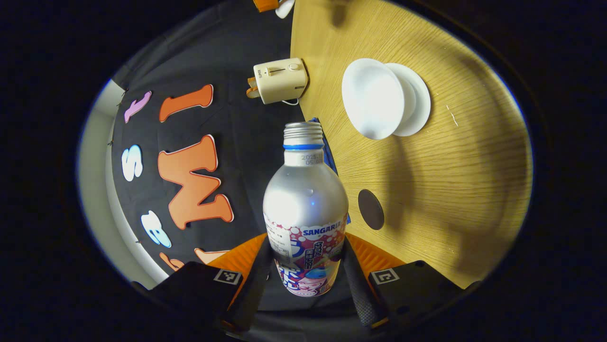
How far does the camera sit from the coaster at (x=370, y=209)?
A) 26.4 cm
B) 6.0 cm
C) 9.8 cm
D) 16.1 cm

A)

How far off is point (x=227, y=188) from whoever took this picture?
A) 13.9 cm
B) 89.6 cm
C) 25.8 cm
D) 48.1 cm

D)

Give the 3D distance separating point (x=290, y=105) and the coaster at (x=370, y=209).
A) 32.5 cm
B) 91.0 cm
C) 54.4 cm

C)

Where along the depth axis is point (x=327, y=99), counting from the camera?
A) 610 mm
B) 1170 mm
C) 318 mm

C)

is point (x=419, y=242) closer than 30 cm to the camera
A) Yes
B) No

A)

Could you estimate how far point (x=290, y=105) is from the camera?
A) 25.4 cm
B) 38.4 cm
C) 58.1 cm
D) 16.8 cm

C)

